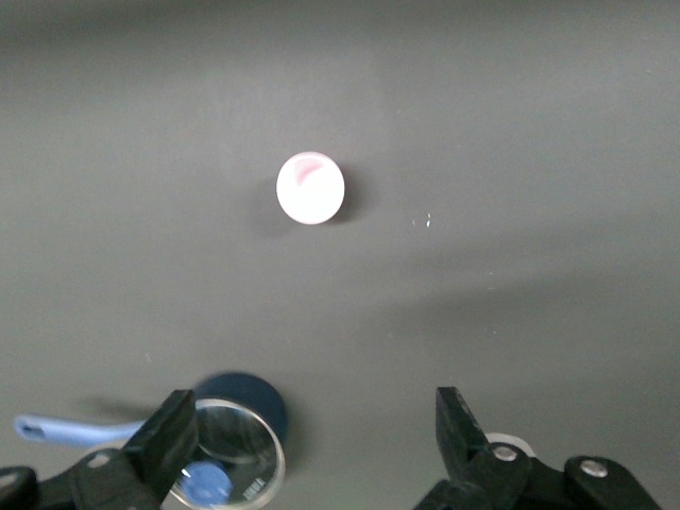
The range from the camera to the cup at (x=311, y=189) is 489 mm.
The span of the cup at (x=311, y=189) from edge to edge is 77 mm.
